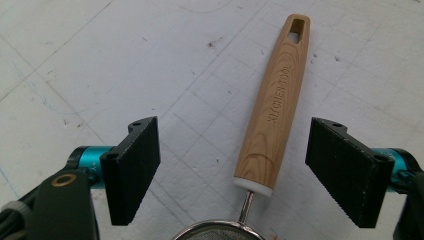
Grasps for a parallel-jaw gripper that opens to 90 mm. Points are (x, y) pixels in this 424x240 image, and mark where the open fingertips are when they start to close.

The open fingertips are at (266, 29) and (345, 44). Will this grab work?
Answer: No

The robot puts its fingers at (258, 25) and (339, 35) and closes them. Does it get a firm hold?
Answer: No

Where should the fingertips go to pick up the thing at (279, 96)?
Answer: [[242, 87], [316, 104]]

